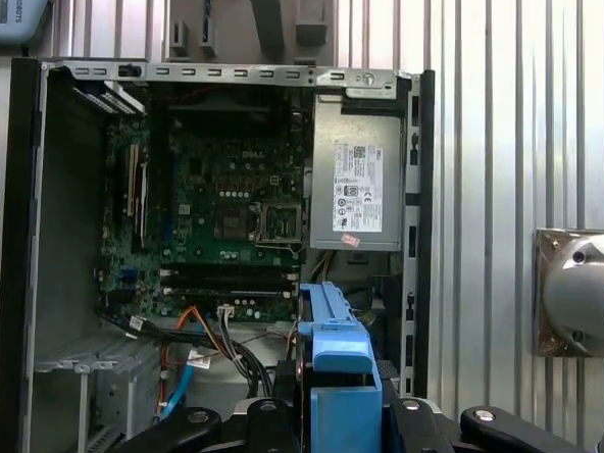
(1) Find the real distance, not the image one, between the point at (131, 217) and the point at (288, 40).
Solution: 29.5 centimetres
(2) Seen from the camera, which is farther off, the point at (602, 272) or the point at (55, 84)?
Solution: The point at (602, 272)
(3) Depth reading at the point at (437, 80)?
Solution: 51.7 centimetres
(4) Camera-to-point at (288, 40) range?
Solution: 50.8 centimetres
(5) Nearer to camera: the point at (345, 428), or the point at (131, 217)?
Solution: The point at (345, 428)
